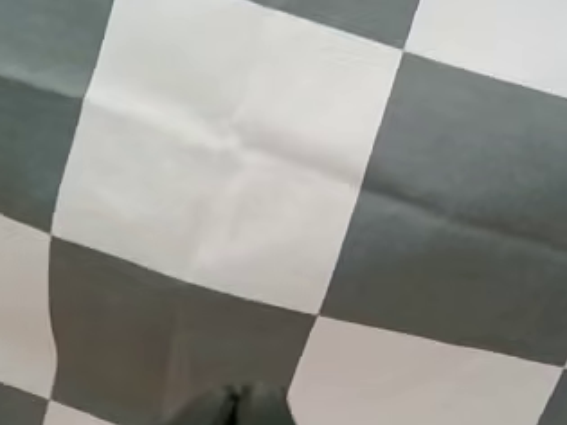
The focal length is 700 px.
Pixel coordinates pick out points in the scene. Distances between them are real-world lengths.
[INFO] direct distance the spot at pixel <450, 171>–the spot at pixel <494, 69>: 58 millimetres
[INFO] the spot at pixel <193, 391> / the spot at pixel <193, 339> distance: 46 millimetres
[INFO] spatial distance the spot at pixel <161, 231> to the spot at pixel <445, 217>: 155 millimetres
[INFO] depth to the spot at pixel <445, 217>: 373 millimetres
[INFO] which farther the spot at pixel <193, 391> vs the spot at pixel <495, 54>: The spot at pixel <193, 391>
